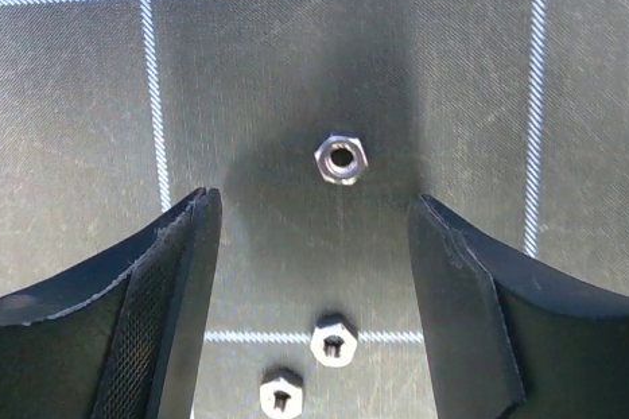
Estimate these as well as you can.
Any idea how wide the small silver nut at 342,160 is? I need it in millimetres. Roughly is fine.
16 mm
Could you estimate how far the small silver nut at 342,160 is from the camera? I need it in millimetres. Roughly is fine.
155 mm
